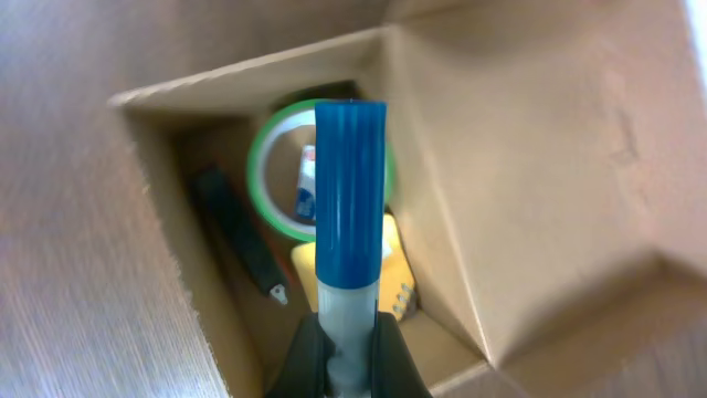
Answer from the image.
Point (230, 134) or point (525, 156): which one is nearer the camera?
It's point (525, 156).

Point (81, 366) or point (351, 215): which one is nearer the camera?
It's point (351, 215).

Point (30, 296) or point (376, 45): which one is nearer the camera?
It's point (376, 45).

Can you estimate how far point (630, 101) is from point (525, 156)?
About 7.5 centimeters apart.

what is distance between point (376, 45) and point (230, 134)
roughly 12.8 centimeters

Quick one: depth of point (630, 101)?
Estimated at 20.7 centimeters.

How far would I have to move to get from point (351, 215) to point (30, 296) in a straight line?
Straight line: 28.3 centimeters.

